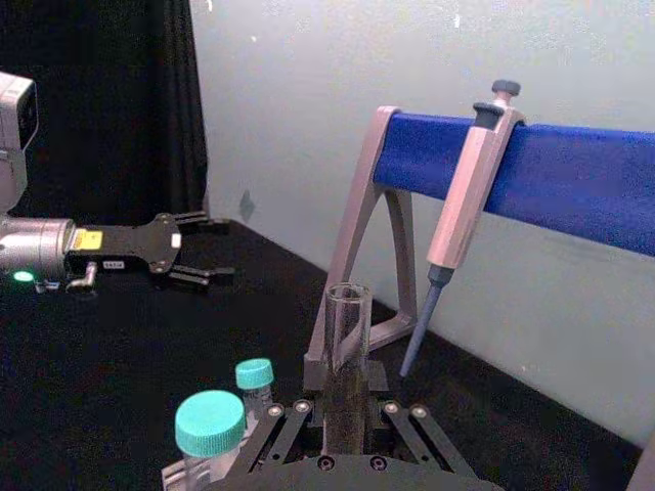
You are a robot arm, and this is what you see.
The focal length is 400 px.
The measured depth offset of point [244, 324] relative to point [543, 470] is 19.4 centimeters.
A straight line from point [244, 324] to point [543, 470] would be 35.3 centimeters long.
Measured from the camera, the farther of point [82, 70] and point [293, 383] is point [82, 70].
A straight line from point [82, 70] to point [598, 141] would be 93.1 centimeters long.
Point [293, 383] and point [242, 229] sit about 51.7 centimeters from each other.
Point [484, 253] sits 44.9 centimeters from the camera.
